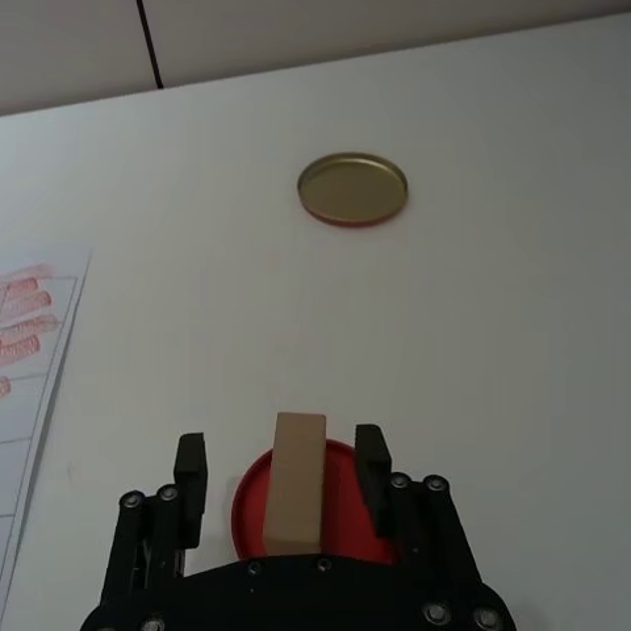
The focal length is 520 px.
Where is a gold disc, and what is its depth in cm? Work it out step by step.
Location: (345, 189)
Edges: (299, 189), (406, 189)
Apparent size = 406 - 299 = 107 px
Actual size ~ 6.4 cm
Distance from the camera = focal length * actual size / apparent size = 520 * 6.4 / 107 = 31.1 cm
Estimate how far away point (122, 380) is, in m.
0.247
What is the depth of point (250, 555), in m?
0.191
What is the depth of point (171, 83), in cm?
40.7
